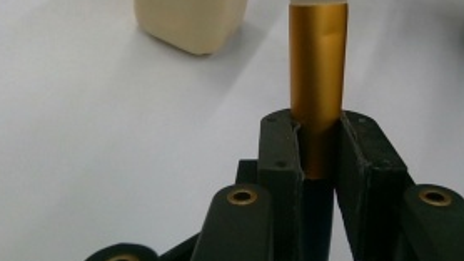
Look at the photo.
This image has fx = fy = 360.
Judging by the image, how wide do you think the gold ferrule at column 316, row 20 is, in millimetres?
12 millimetres.
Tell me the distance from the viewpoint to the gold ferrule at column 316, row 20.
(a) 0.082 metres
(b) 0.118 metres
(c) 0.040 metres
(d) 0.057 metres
(a) 0.082 metres
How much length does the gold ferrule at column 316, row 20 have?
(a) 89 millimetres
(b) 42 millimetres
(b) 42 millimetres
